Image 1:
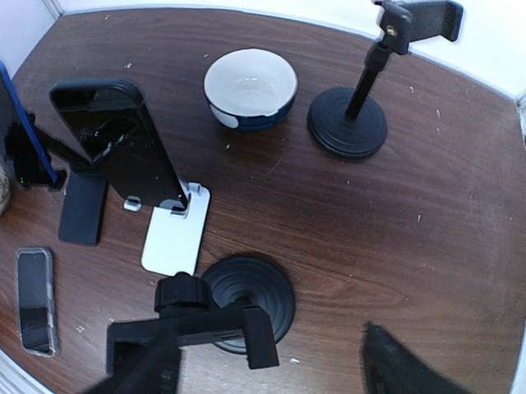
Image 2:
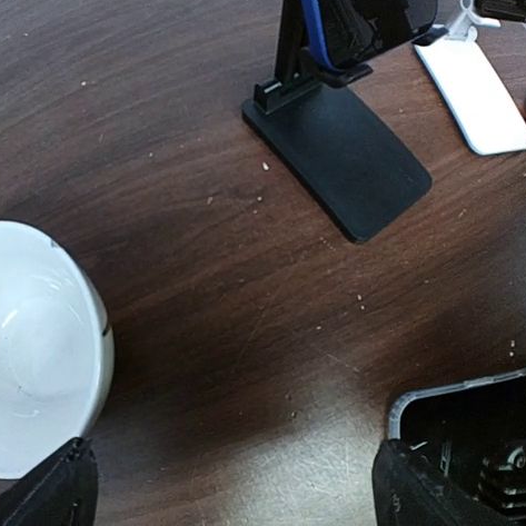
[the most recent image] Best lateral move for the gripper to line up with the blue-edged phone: right.
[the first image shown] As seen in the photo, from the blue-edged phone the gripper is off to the right.
